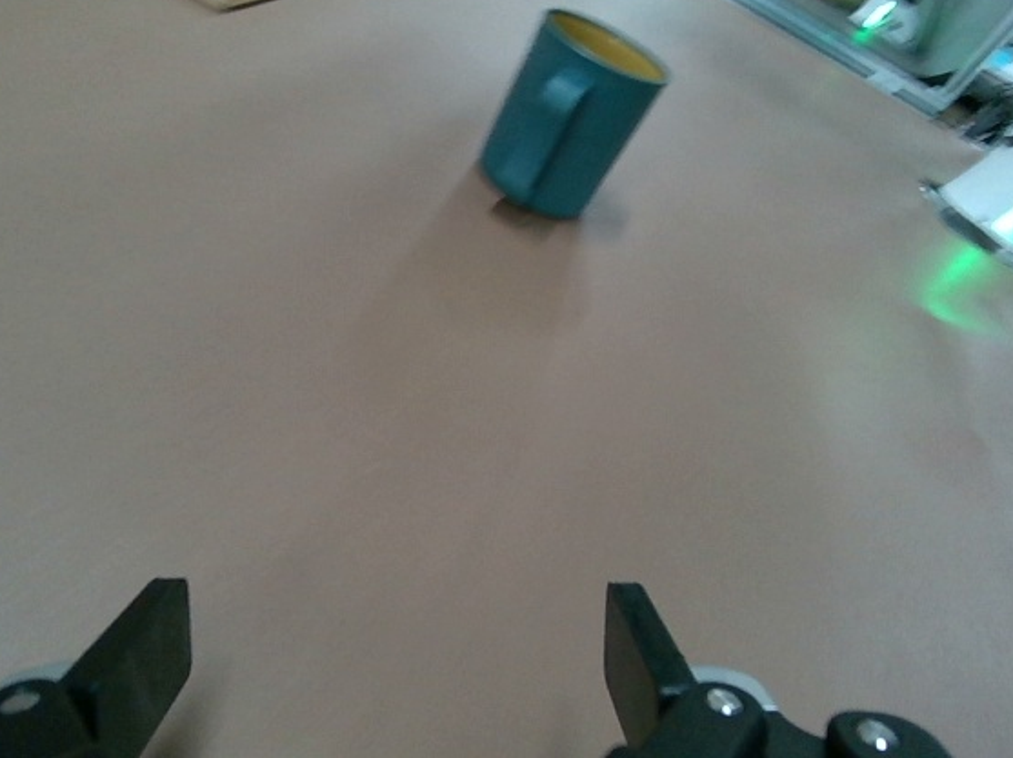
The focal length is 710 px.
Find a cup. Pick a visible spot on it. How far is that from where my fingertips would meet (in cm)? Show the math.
Where the fingertips would meet: pixel (399, 595), depth ≈ 16.4 cm
Cup: pixel (570, 111), depth ≈ 36.6 cm
Ahead = object depth - fingertip depth = 36.6 - 16.4 = 20.2 cm
Right of the fingertips ≈ 7.6 cm
Down from the fingertips ≈ -17.6 cm
Total distance = sqrt(ahead^2 + right^2 + down^2) = sqrt(20.2^2 + 7.6^2 + (-17.6)^2) = 27.8 cm
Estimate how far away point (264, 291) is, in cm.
28.0
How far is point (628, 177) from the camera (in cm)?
52.7
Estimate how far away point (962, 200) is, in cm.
86.8
